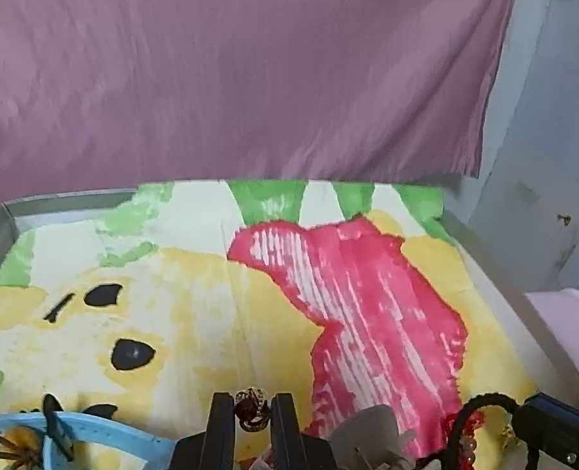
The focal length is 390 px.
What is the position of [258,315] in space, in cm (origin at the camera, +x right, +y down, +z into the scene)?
(-1.7, 4.6, 22.1)

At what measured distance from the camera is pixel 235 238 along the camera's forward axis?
0.261 metres

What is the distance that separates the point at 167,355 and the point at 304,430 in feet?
0.257

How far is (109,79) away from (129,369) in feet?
2.389

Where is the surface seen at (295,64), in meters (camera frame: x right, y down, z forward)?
(0.022, -0.394, 0.846)

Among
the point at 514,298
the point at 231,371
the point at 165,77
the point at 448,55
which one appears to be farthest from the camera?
the point at 448,55

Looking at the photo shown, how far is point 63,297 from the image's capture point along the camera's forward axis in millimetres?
200

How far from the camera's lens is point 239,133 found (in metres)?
0.888

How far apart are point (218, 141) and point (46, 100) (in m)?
0.395

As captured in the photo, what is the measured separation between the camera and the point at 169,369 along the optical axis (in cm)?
17.8

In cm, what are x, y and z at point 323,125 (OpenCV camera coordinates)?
(8.5, -26.9, 93.8)

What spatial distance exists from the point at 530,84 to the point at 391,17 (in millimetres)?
641

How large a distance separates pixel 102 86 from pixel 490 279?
0.771 metres

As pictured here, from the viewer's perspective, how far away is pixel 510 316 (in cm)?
24.5

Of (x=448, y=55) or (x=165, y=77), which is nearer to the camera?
(x=165, y=77)

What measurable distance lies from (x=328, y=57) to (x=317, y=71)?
45 millimetres

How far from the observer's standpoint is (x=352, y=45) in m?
0.856

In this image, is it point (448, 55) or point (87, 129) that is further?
point (448, 55)

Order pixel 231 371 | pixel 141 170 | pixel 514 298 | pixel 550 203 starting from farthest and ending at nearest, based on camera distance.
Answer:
pixel 550 203
pixel 141 170
pixel 514 298
pixel 231 371

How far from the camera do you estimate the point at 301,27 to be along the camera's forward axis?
2.642ft

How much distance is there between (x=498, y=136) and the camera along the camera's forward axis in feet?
4.083

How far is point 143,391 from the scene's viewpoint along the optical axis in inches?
6.47

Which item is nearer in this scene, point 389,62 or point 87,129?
point 87,129
